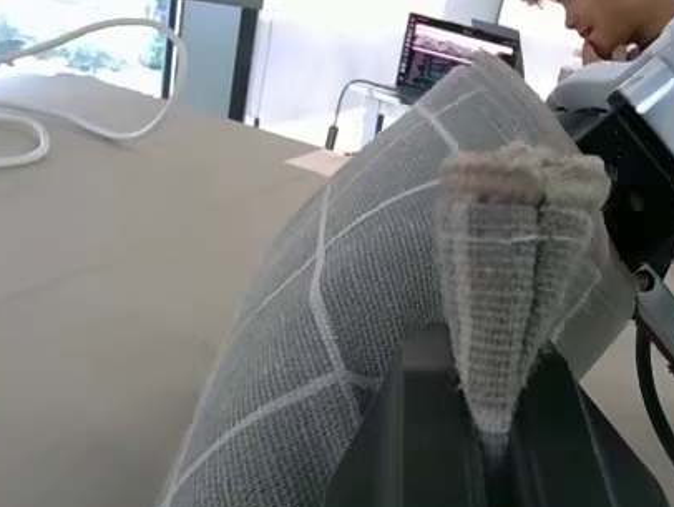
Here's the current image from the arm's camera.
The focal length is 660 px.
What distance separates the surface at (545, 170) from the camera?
Around 65 millimetres
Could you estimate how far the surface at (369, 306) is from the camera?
Around 110 millimetres
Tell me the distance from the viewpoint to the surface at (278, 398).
Around 101 millimetres
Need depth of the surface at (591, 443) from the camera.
Around 61 millimetres
